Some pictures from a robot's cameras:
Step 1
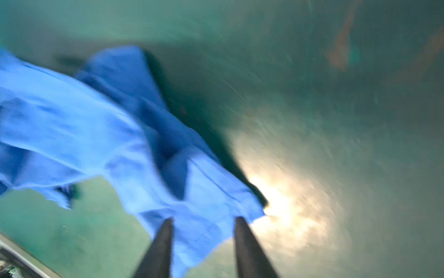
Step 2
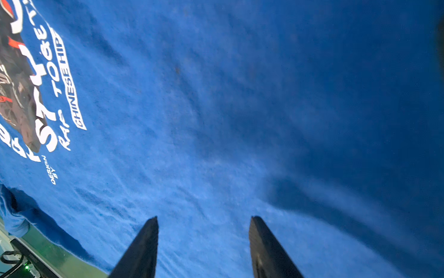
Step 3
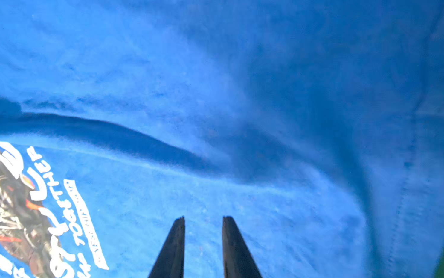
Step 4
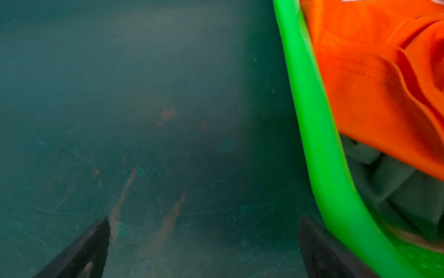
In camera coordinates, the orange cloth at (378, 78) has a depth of fourteen centimetres.
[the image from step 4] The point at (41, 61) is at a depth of twenty-three centimetres.
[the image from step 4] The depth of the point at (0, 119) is twenty centimetres.
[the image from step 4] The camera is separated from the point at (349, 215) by ten centimetres.
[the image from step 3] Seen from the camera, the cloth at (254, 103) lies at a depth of eleven centimetres.
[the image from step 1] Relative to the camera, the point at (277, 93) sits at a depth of sixteen centimetres.
